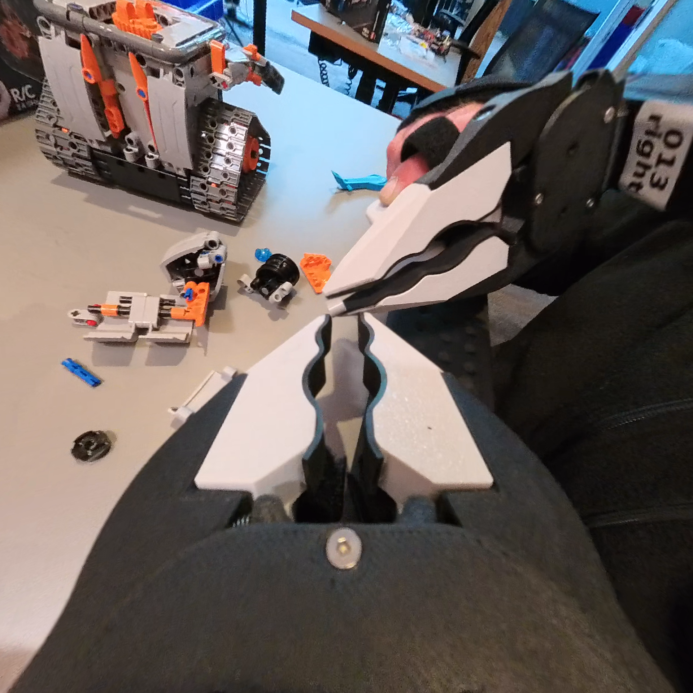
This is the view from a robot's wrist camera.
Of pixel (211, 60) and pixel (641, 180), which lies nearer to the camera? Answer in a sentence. Comparing pixel (211, 60) and pixel (641, 180), the smaller distance from the camera belongs to pixel (641, 180).
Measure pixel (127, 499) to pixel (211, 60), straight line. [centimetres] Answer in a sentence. Measured in 3D, the distance from pixel (127, 499) to pixel (211, 60) is 30.7 cm.
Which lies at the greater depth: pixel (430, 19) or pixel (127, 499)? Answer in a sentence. Measured from the camera, the farther of pixel (430, 19) and pixel (127, 499) is pixel (430, 19).
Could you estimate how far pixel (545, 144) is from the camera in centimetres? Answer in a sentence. Seen from the camera, pixel (545, 144) lies at a depth of 12.7 cm.
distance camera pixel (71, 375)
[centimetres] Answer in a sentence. In this image, the depth of pixel (71, 375) is roughly 17.4 cm.
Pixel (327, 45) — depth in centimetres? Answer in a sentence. The range from the camera to pixel (327, 45) is 133.3 cm.
